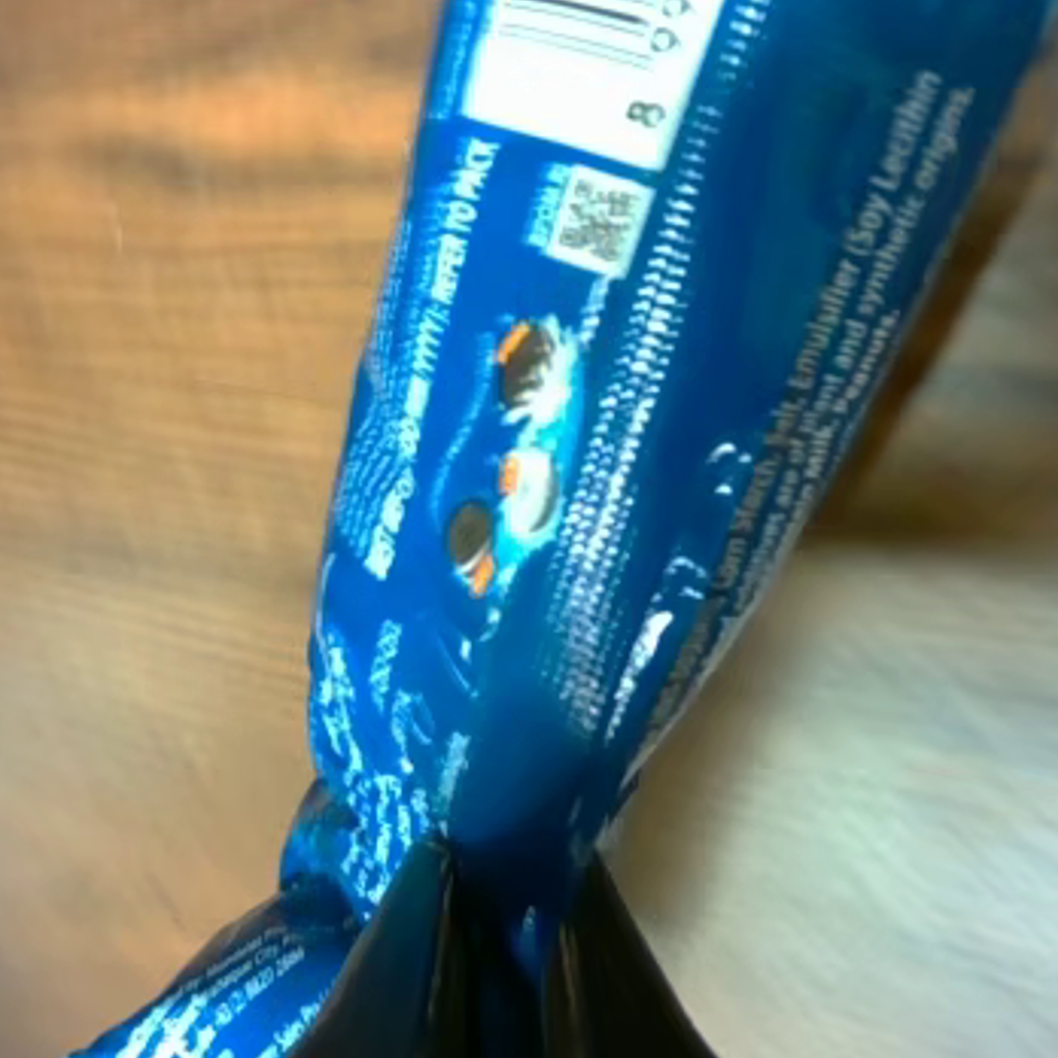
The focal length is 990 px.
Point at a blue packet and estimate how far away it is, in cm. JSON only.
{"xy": [703, 153], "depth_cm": 6.2}
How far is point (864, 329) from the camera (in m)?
0.071
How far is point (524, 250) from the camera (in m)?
0.068
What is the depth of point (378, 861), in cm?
8.6
